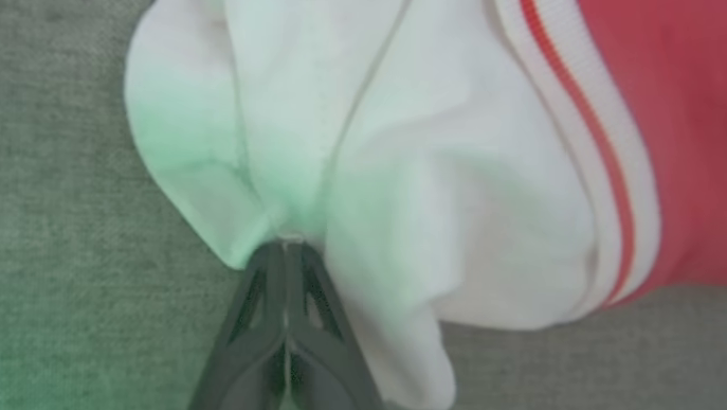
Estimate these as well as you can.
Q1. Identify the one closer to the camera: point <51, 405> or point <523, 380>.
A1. Point <51, 405>

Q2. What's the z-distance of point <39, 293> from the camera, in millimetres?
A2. 88 mm

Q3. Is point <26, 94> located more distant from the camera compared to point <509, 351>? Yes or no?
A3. No

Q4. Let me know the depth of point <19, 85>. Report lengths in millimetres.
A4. 86 mm

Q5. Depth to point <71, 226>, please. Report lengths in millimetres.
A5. 90 mm

